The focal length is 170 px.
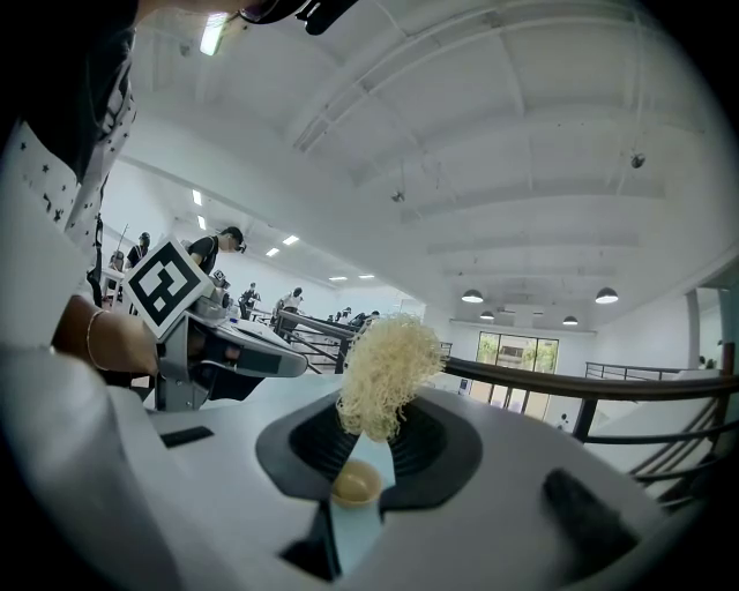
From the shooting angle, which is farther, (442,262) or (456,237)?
(442,262)

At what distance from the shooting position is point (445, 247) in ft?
15.36

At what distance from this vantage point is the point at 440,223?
12.846 feet

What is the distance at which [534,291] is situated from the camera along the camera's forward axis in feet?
15.83

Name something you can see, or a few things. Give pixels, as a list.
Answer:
- scrubber [387,371]

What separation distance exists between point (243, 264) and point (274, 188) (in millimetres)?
4635

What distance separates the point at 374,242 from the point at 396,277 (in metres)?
1.17

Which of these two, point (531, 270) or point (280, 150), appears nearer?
point (280, 150)

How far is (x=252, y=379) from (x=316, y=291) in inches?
260.49

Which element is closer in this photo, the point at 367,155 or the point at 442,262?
the point at 367,155

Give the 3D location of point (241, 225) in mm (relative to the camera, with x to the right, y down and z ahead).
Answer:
(-4739, -2613, 5195)

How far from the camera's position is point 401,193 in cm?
229.9

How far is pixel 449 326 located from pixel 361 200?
648.0cm

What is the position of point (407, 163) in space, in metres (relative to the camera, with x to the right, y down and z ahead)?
(0.585, -2.296, 2.521)

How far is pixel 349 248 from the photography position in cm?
342.7

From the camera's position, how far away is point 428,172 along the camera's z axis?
2614 millimetres

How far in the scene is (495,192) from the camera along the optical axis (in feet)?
8.54

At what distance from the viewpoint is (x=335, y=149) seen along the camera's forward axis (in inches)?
94.48
